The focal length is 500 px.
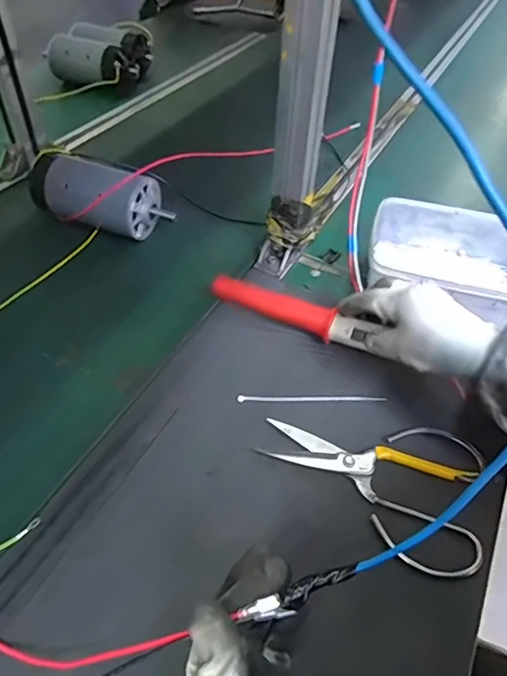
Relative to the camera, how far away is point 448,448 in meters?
0.467

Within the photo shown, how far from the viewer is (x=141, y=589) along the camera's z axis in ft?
1.218

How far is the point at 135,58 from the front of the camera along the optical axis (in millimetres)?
993

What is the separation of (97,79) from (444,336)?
0.861 m

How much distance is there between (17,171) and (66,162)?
14.8cm

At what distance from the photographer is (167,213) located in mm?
653

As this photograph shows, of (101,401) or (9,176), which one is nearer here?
(101,401)

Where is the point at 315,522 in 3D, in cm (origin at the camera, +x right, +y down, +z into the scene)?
(5.1, 15.2, 41.1)

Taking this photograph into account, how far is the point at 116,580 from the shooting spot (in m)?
0.376

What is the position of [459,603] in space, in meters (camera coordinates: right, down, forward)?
(0.160, 0.205, 0.384)

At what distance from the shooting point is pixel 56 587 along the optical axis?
37.1cm

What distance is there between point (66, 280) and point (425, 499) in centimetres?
47.4

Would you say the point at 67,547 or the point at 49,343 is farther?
the point at 49,343

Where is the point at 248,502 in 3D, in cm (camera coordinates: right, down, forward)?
(-0.4, 13.9, 42.0)

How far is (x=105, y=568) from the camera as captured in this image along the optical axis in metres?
0.382

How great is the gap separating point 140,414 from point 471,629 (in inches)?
12.84

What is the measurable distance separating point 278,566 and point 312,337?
0.296 m

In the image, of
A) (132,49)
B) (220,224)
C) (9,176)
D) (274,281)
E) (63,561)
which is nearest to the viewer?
(63,561)

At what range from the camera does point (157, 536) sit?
1.321 ft

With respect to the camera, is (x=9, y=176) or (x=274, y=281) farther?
(x=9, y=176)

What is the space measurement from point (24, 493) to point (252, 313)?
0.962ft

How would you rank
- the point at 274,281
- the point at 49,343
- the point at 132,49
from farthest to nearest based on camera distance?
the point at 132,49 → the point at 274,281 → the point at 49,343

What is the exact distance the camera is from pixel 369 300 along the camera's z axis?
0.476 meters
